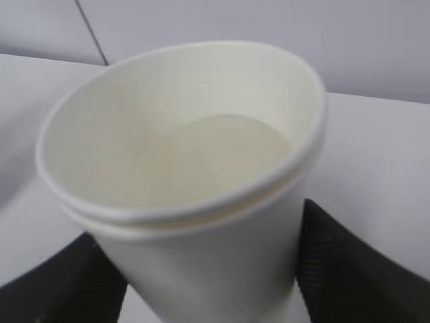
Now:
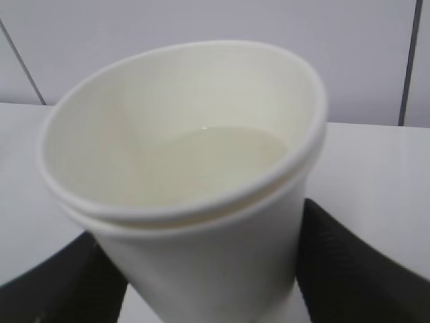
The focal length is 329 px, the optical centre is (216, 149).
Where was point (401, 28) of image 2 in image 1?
out of view
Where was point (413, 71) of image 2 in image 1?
out of view
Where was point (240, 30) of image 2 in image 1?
out of view
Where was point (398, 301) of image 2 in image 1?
on the gripper
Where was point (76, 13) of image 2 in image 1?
out of view
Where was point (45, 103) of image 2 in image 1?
[106, 63]
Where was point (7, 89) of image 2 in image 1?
[69, 48]
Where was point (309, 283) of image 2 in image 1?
on the gripper
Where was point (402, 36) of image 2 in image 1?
out of view
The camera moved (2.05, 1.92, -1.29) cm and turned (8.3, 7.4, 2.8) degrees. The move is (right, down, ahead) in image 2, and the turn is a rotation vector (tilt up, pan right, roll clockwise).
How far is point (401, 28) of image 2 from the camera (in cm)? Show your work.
In image 1: out of view, so can't triangulate
Estimated depth ≈ 23.0 cm
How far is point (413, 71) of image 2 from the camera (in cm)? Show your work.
In image 1: out of view, so can't triangulate
Estimated depth ≈ 24.4 cm
